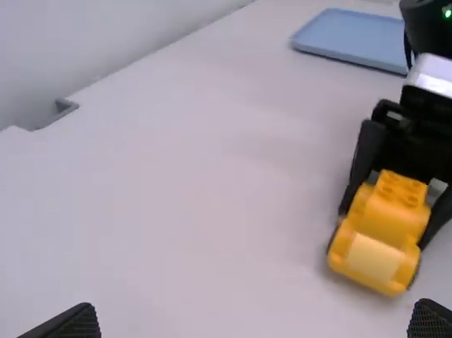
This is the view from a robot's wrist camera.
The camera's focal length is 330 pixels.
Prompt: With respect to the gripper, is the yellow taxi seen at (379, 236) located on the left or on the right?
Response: Right

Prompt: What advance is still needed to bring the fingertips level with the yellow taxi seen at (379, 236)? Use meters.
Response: Roughly 0.113 meters

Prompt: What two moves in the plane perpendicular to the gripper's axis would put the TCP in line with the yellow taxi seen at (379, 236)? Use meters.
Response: Right 0.084 meters and down 0.043 meters

